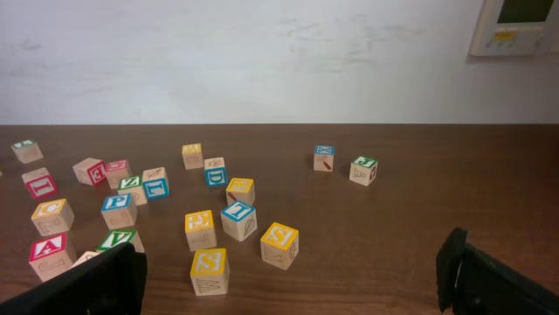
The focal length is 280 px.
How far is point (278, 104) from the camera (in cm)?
63.5
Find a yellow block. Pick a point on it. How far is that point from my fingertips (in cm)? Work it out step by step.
Where the fingertips would meet: pixel (276, 260), depth: about 9.5 cm
Yellow block: pixel (280, 235), depth: about 29.4 cm
Ahead = object depth - fingertip depth = 29.4 - 9.5 = 19.9 cm
Right of the fingertips: about 0.4 cm
Down from the fingertips: about 4.7 cm
Total distance = sqrt(ahead^2 + right^2 + down^2) = sqrt(19.9^2 + 0.4^2 + 4.7^2) = 20.5 cm
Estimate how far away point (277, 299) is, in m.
0.273
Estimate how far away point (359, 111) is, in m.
0.633
